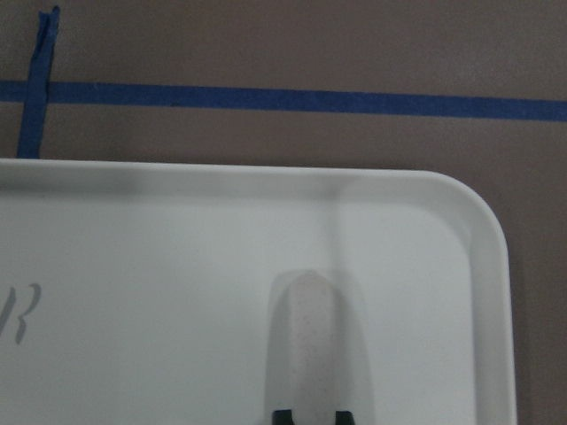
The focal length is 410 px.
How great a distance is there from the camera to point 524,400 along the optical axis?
0.527ft

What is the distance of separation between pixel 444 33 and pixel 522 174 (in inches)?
2.87

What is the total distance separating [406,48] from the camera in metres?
0.186

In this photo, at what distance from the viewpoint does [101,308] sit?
0.163m

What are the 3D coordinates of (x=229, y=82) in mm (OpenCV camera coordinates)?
(-24, -58, 182)

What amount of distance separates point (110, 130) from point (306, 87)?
0.285 ft

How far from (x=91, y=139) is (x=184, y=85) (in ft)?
0.151

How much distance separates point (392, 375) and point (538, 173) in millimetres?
106

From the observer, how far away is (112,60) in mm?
183

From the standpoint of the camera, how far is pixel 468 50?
0.611ft

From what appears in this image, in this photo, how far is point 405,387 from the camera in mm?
160

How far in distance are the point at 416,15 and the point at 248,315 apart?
0.504 ft

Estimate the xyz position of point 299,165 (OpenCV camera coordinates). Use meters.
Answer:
(0.007, -0.021, 0.175)

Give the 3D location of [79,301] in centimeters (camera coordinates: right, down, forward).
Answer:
(-8.1, 3.4, 16.3)

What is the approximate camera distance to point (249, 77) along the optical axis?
0.598 feet

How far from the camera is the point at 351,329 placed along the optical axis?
6.42 inches

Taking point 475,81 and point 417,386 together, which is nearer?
point 417,386

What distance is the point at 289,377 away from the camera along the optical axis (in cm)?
15.9

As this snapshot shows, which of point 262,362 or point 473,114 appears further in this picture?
point 473,114

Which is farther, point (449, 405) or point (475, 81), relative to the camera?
point (475, 81)

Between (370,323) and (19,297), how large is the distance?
140 millimetres
